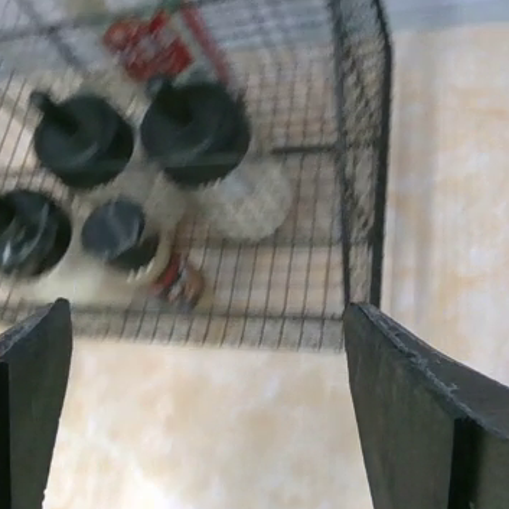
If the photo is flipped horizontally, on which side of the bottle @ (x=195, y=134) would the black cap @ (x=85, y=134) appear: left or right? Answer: right
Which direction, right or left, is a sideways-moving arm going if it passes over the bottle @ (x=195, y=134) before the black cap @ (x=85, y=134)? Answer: left
